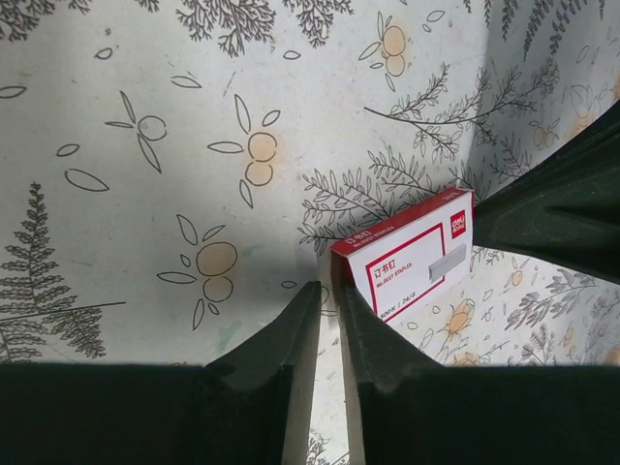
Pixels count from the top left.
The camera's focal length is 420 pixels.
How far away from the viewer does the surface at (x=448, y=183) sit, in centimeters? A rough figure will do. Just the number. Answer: 17
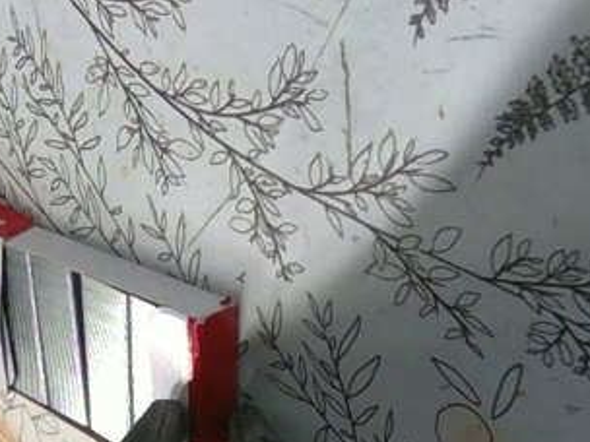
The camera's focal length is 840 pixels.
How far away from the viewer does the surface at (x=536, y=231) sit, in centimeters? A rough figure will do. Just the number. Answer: 10
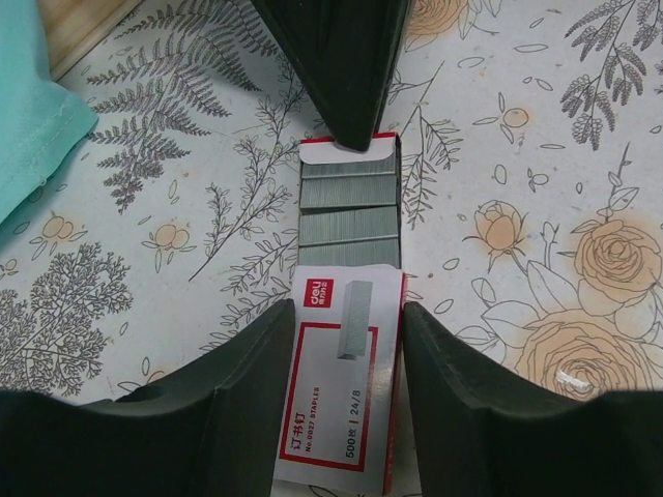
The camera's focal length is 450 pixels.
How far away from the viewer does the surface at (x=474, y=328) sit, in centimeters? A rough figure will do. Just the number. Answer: 14
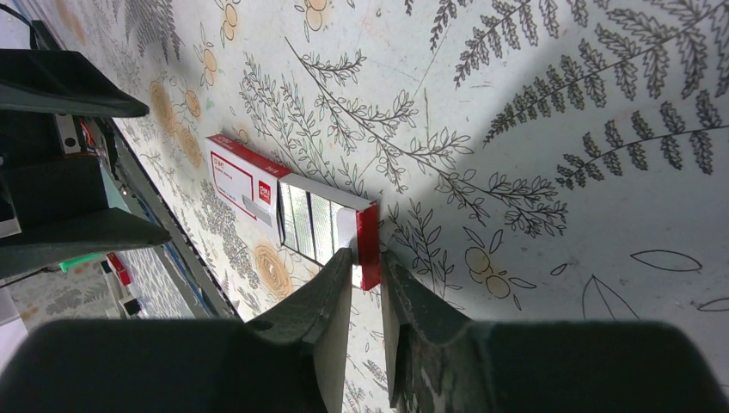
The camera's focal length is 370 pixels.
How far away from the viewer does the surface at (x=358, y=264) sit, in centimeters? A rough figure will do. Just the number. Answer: 15
